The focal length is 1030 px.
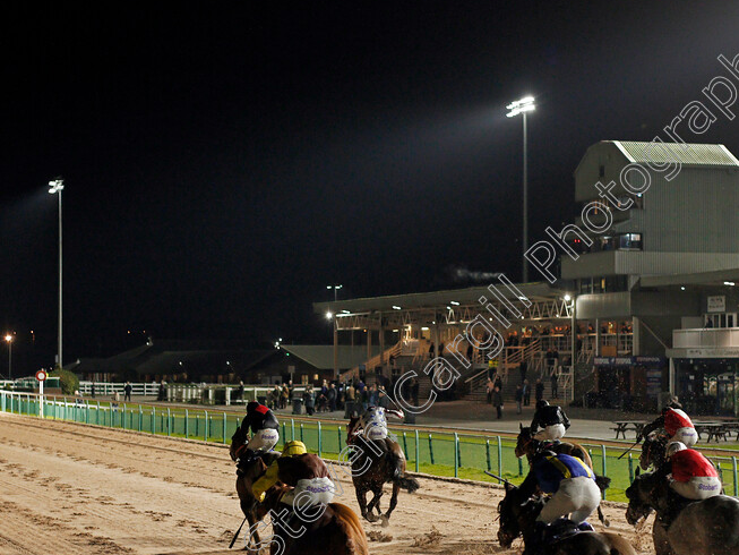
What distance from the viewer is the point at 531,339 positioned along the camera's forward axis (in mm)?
47477

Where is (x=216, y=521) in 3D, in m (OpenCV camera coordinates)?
(-1.73, 2.77, 11.78)

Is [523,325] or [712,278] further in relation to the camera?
[523,325]

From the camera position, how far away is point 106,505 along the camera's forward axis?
13214mm

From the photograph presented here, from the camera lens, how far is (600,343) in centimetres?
3889

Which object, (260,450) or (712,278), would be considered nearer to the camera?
(260,450)

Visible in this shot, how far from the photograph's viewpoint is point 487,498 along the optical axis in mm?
13638

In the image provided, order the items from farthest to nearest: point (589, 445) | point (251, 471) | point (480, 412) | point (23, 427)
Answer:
point (480, 412) → point (23, 427) → point (589, 445) → point (251, 471)

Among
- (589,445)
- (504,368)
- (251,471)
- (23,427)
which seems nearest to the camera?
(251,471)

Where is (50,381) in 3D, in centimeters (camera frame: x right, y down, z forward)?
(-1659, 539, 5435)

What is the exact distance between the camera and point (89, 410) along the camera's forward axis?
3081cm

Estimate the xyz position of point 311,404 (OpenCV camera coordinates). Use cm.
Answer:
(-196, 433, 3517)

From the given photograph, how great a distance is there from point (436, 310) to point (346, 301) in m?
5.68

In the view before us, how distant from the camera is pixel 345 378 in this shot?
50864 millimetres

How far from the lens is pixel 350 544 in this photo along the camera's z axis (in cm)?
584

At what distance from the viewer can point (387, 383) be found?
41.5 metres

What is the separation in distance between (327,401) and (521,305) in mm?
9950

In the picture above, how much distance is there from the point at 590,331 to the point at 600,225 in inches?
195

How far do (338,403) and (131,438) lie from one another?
1330cm

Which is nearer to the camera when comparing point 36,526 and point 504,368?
point 36,526

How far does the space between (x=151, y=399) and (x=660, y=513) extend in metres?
43.9

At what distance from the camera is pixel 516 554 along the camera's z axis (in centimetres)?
951

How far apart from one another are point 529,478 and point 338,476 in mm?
10836
